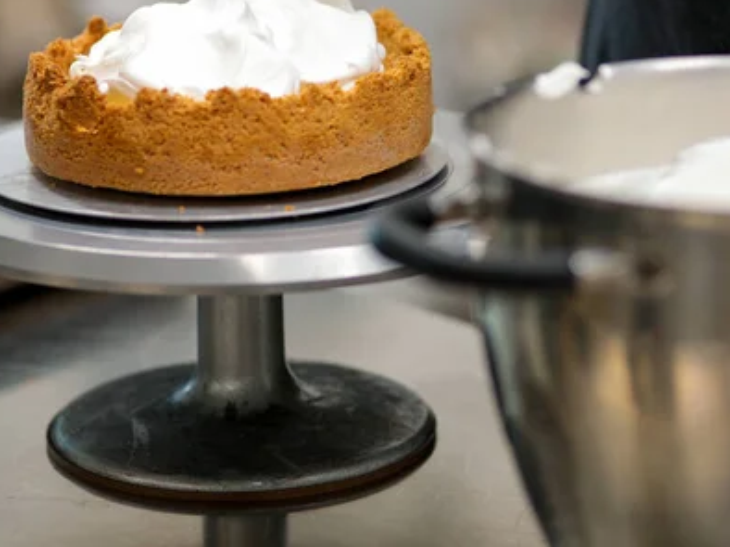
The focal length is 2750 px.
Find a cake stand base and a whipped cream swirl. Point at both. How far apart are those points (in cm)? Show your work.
Cake stand base: pixel (241, 423), depth: about 152.7 cm
Whipped cream swirl: pixel (241, 30), depth: about 152.3 cm
Gap across the image: about 21.8 cm
Depth gap = 152.7 - 152.3 = 0.4 cm
Distance = sqrt(gap across the image^2 + depth gap^2) = sqrt(21.8^2 + 0.4^2) = 21.8 cm
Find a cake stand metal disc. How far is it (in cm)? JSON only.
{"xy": [152, 247], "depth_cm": 141.0}
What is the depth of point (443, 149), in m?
1.595
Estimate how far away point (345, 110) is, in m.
1.512
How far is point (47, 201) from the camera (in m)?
1.482
